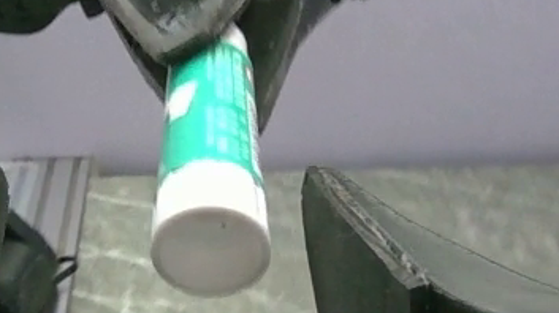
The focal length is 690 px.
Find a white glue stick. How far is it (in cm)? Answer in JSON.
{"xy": [209, 222], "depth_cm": 10.9}
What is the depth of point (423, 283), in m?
0.079
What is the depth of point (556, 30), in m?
0.741
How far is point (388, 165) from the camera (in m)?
0.812
